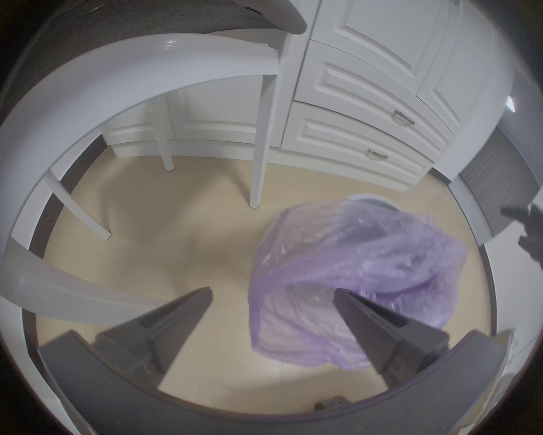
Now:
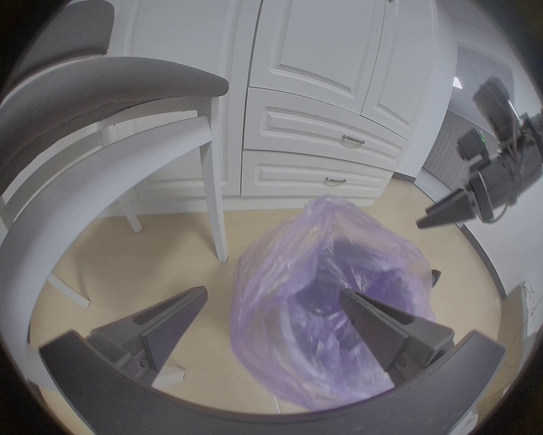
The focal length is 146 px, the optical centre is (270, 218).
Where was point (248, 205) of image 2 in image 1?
[285, 160]
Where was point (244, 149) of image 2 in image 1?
[294, 100]
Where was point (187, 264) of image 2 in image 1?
[218, 205]
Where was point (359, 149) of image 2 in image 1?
[408, 129]
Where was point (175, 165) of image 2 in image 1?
[219, 106]
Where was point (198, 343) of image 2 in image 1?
[217, 282]
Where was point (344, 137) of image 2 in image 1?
[396, 112]
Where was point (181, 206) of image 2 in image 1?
[217, 150]
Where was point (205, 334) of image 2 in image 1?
[225, 274]
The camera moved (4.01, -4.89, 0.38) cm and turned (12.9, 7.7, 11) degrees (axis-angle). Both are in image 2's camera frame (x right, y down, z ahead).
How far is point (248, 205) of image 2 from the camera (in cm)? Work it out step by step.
In image 1: (285, 160)
Lens distortion: small
With the camera's turn undone = (285, 160) rotated by (-12.9, -7.7, -11) degrees = (257, 196)
Disparity in x = 257 − 248 = 9 px, too small to triangulate
Depth ≈ 60.7 cm
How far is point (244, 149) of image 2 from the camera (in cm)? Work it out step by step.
In image 1: (294, 100)
Lens distortion: too large to triangulate
Depth ≈ 43.1 cm
